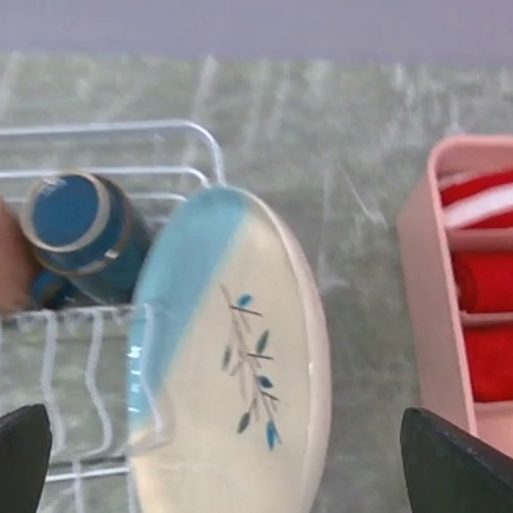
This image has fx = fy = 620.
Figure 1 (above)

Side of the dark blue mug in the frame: left.
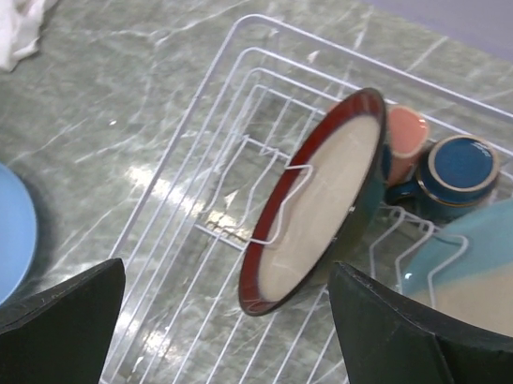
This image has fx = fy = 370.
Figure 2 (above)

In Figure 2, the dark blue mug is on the right.
